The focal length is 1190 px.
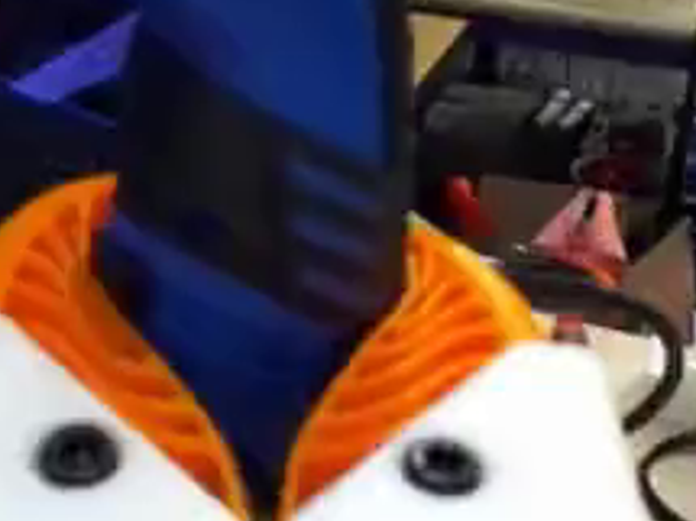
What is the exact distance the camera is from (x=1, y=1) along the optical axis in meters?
1.153

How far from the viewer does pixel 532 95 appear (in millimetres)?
2696

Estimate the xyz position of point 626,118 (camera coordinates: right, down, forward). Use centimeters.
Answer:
(62.2, -32.5, 271.9)

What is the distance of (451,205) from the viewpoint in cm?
115.4

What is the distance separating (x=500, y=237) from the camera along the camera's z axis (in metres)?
1.105

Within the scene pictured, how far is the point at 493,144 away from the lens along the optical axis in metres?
2.457

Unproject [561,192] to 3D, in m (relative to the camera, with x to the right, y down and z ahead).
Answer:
(0.201, -0.067, 1.152)

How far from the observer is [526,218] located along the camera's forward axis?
1.120 metres

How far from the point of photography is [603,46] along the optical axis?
2.020m

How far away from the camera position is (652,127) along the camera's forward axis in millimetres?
2710

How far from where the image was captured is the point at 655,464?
0.746m
